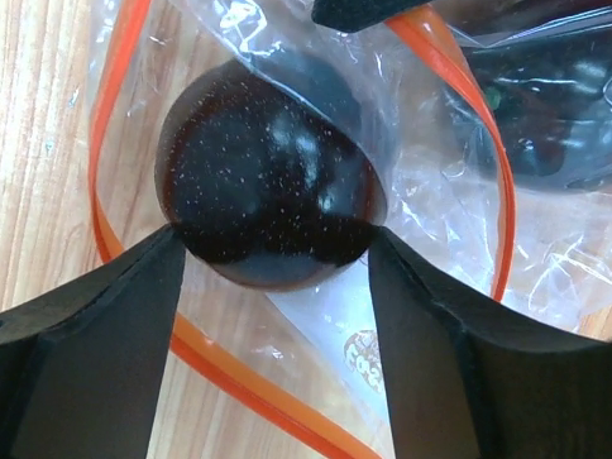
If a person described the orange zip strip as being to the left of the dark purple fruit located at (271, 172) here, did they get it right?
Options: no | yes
yes
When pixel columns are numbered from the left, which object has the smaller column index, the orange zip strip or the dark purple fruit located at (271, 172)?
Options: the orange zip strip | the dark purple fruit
the orange zip strip
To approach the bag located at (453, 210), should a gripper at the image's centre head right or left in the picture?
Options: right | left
right
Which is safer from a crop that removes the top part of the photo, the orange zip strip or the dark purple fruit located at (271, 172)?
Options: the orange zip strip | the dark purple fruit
the dark purple fruit
